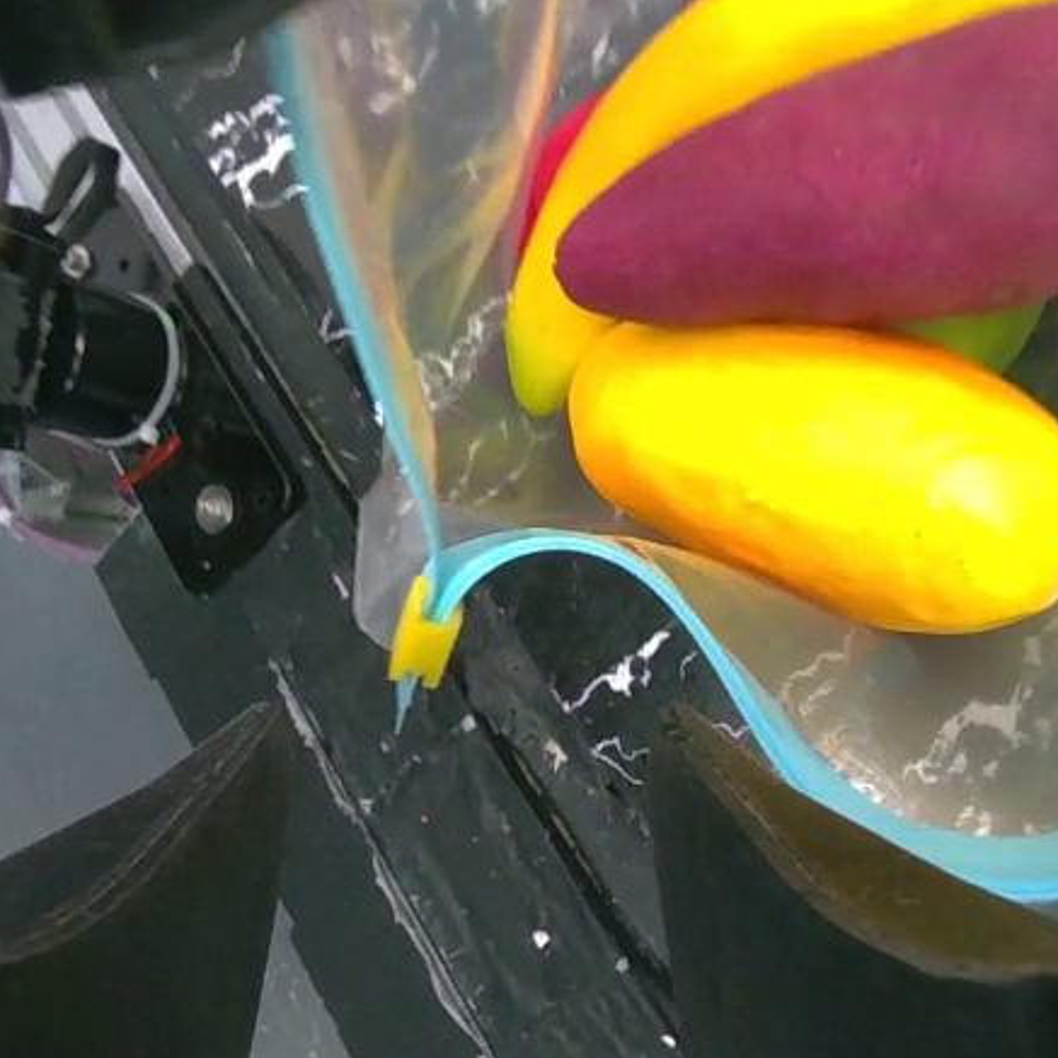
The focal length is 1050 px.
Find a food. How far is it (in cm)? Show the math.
Pixel: (831, 456)
Endpoints: (779, 582), (887, 338)
Apparent span = sqrt((887 - 779)^2 + (582 - 338)^2) = 267 px
Actual span: about 4.9 cm
Depth = focal length * actual span / apparent span = 1050 * 4.9 / 267 = 19.3 cm
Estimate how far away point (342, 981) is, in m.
0.395
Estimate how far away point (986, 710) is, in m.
0.281
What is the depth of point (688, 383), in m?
0.208
